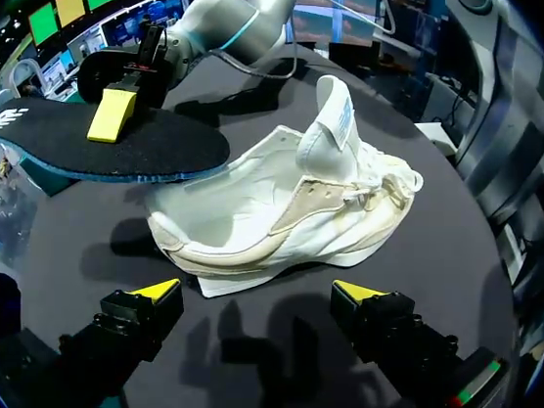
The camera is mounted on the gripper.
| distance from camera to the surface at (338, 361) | 152 millimetres |
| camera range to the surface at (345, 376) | 141 millimetres |
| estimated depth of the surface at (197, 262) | 140 millimetres |
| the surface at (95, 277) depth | 201 millimetres |
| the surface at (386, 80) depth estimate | 2342 millimetres |
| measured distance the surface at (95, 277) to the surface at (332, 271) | 318 millimetres |
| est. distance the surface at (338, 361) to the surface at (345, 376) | 20 millimetres |
